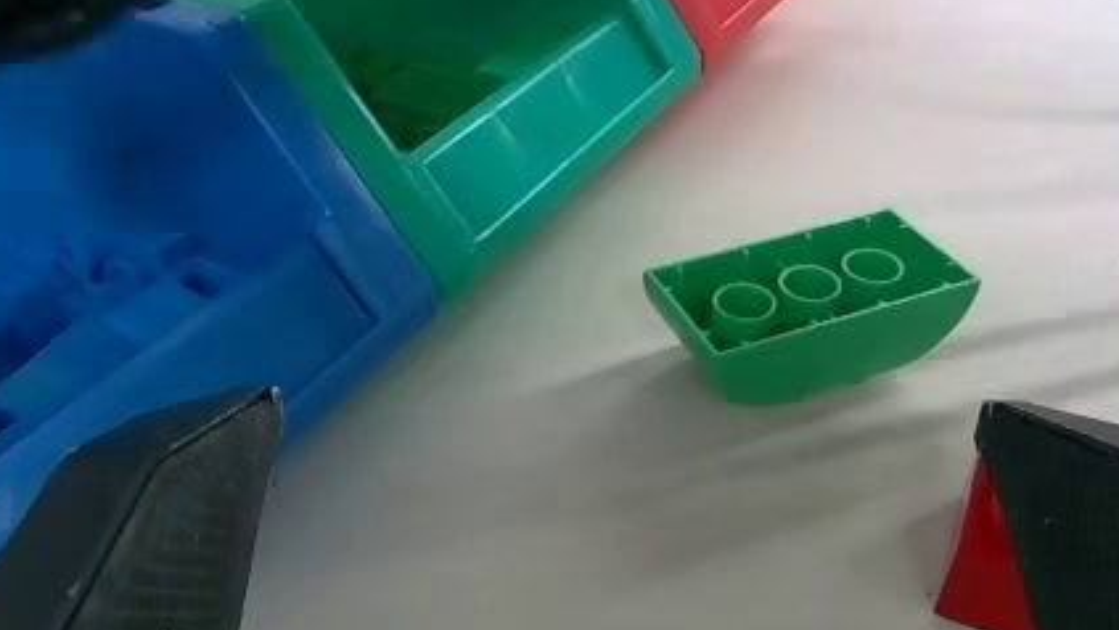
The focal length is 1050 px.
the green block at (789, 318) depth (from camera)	0.204 metres
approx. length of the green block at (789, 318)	0.057 metres
